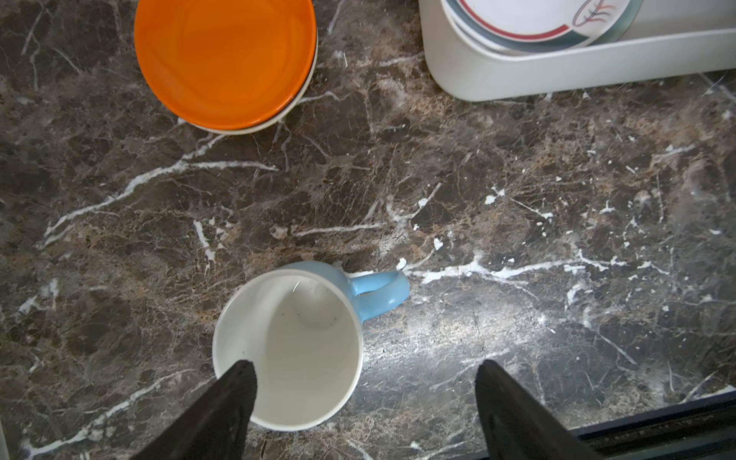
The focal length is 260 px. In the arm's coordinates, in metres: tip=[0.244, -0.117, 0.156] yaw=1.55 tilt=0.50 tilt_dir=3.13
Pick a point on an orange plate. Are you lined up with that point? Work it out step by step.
Orange plate: pixel (226, 55)
Going straight down, the gripper lands at: (362, 332)
Error right in the picture ≈ -0.120 m
Error up in the picture ≈ 0.204 m
Picture right, in the arm's axes = (cos(yaw), sin(yaw)) = (cos(1.55), sin(1.55)) = (0.021, 1.000)
Picture up, in the arm's axes = (-sin(yaw), cos(yaw)) = (-1.000, 0.021)
Move = error right × picture right + error up × picture up = -0.120 × (0.021, 1.000) + 0.204 × (-1.000, 0.021) = (-0.207, -0.116) m
New position = tip + move = (0.244, -0.117) + (-0.207, -0.116) = (0.037, -0.233) m
Length of the move = √((-0.207)² + (-0.116)²) = 0.237 m
Lined up (within 0.02 m)? 0.237 ≥ 0.02, so no
